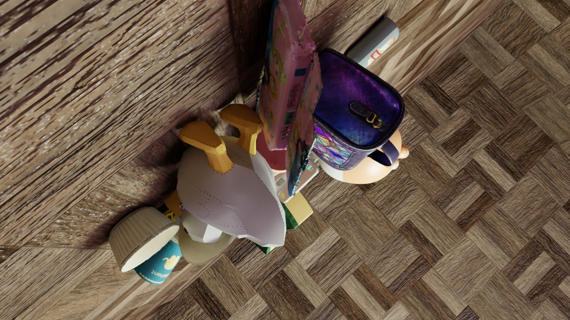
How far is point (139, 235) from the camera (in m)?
0.66
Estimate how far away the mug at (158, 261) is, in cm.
90.7
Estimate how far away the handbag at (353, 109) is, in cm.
74.0
